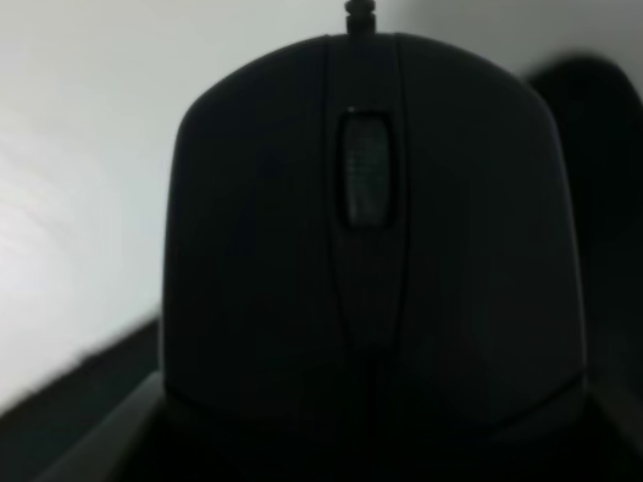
1. How far from the camera would you say the spot at (508, 393) is, in cm? Round it. Answer in JSON.
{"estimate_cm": 9}
2. How far from the camera would you say the mouse at (371, 236) is, in cm? Round it. Answer in JSON.
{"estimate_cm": 9}
3. How far from the camera would you say the spot at (107, 134) is, in cm? Round it. Answer in JSON.
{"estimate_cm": 20}
4. How far from the camera would you say the spot at (271, 323) is, in cm? Round it. Answer in JSON.
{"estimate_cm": 9}
